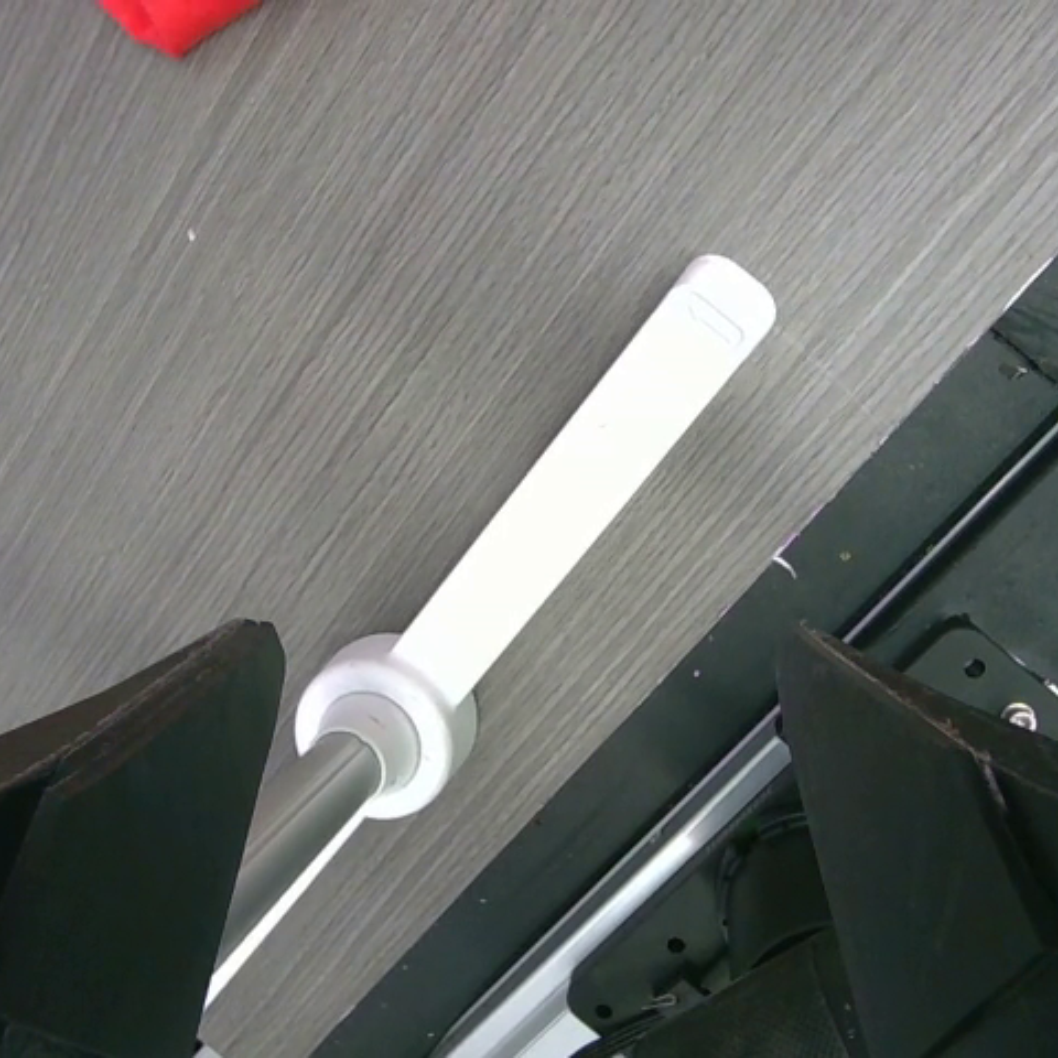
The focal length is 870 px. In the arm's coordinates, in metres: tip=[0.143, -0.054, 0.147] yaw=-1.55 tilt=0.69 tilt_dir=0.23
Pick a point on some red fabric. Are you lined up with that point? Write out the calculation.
Red fabric: pixel (170, 31)
Going straight down, the gripper lands at: (596, 517)
Error right in the picture ≈ -0.133 m
Error up in the picture ≈ 0.146 m
Picture right, in the arm's axes = (cos(yaw), sin(yaw)) = (cos(-1.55), sin(-1.55)) = (0.021, -1.000)
Picture up, in the arm's axes = (-sin(yaw), cos(yaw)) = (1.000, 0.021)
Move = error right · picture right + error up · picture up = -0.133 · (0.021, -1.000) + 0.146 · (1.000, 0.021) = (0.143, 0.136) m
Target = tip + move = (0.143, -0.054) + (0.143, 0.136) = (0.286, 0.082) m
Distance to move = √(0.143² + 0.136²) = 0.197 m
Lined up (within 0.02 m)? 0.197 ≥ 0.02, so no
